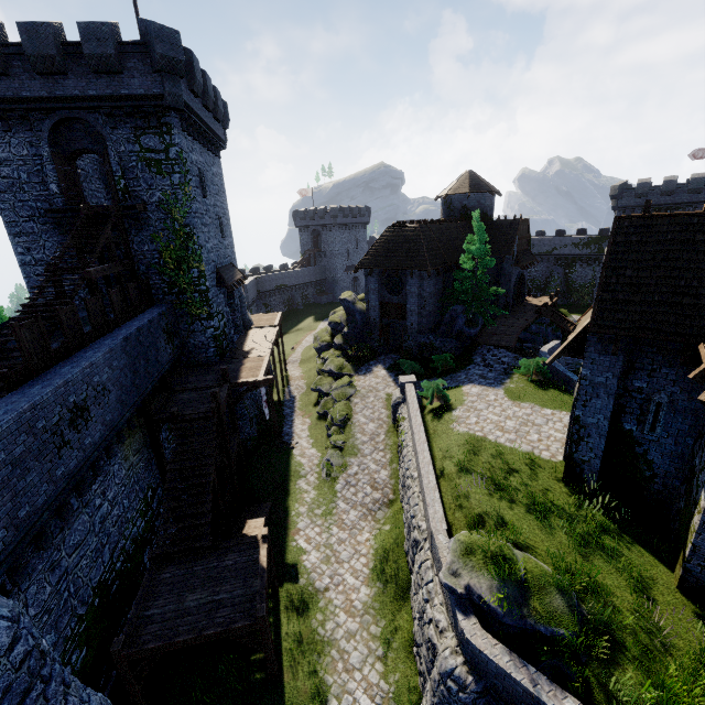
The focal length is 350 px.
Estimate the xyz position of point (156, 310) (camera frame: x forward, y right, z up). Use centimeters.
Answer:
(1933, -1072, 233)

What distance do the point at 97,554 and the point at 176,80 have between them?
21017 mm

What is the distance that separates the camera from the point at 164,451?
18453 millimetres

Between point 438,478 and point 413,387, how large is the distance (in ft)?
24.7

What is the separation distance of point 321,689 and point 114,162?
80.8 feet

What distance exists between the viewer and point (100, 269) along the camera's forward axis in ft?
50.7

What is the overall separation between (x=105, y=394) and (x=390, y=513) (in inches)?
519

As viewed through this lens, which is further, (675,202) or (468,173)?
(675,202)

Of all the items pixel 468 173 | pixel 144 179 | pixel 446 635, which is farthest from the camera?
pixel 468 173

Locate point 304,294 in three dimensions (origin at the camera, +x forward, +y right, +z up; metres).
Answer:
(66.38, -9.02, 10.89)

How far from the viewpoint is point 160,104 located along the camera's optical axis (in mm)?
17531

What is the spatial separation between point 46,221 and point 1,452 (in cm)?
1685

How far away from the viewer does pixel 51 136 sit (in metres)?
17.9

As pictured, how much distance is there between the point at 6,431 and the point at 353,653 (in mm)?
12453

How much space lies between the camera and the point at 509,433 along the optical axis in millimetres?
16109

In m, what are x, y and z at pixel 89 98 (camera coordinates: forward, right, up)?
(17.12, -12.76, 12.34)

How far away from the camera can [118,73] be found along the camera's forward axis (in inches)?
664

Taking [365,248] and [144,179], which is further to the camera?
[365,248]

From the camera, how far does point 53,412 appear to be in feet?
31.8

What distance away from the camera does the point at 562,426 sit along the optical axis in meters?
16.4

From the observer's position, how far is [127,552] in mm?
13609

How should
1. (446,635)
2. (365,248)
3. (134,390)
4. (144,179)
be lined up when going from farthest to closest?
1. (365,248)
2. (144,179)
3. (134,390)
4. (446,635)

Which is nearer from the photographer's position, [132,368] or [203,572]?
[203,572]
